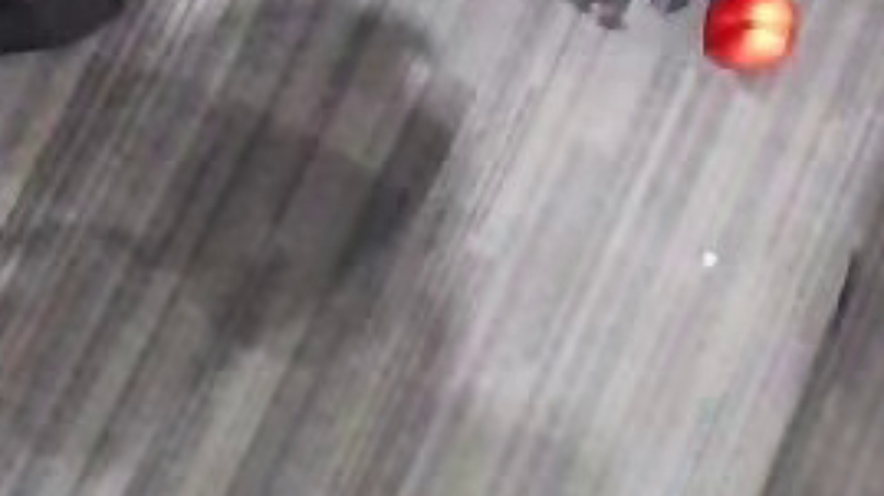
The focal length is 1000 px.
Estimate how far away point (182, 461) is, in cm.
61.0
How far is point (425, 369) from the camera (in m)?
0.659
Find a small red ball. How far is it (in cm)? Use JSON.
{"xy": [750, 18], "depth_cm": 67.2}
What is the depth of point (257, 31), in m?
0.618
